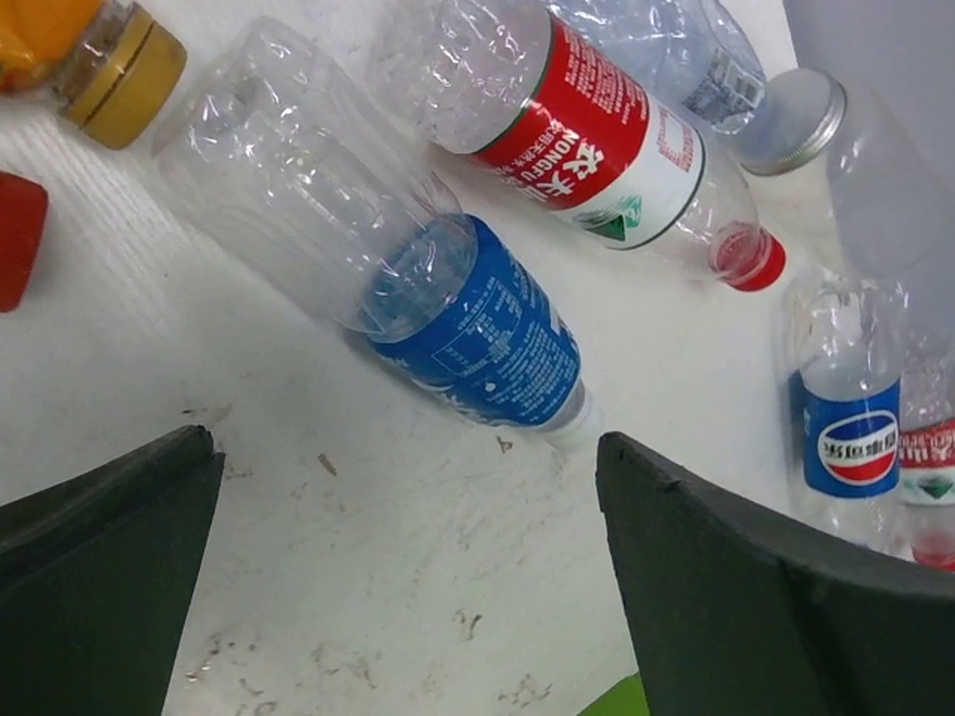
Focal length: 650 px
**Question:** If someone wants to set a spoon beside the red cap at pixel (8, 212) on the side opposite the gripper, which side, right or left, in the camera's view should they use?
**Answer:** left

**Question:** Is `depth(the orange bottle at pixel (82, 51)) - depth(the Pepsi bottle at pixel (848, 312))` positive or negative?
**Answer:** negative

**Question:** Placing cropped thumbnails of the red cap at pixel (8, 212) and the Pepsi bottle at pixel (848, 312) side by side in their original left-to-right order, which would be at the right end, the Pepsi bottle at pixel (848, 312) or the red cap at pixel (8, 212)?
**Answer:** the Pepsi bottle

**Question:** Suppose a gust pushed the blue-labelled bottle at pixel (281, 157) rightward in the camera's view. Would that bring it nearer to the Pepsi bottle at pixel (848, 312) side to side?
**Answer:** yes

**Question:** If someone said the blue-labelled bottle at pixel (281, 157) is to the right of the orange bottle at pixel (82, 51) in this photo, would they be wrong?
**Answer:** no

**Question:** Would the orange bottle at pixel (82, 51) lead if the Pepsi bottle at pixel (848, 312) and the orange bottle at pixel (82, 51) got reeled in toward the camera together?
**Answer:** yes

